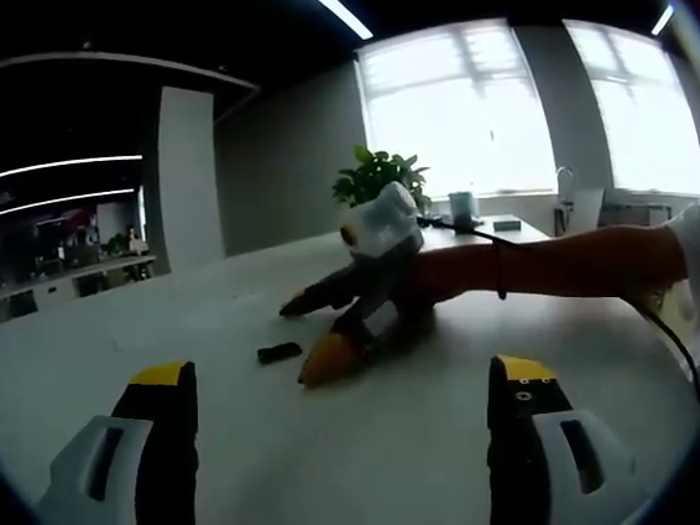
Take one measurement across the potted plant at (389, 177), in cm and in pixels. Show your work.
True span ≈ 30.4 cm
Opposite edges: (342, 174), (425, 180)
Span in pixels = √((425 − 342)² + (180 − 174)²) = 83 px
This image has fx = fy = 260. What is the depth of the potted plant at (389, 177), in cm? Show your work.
Depth = focal length × true span / span in pixels = 260 × 30.4 / 83 = 95.2 cm
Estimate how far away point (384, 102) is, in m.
2.32
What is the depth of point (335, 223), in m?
2.79
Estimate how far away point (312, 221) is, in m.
2.93
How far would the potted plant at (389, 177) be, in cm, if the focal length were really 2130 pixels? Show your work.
Depth = focal length × true span / span in pixels = 2130 × 30.4 / 83 = 780.1 cm
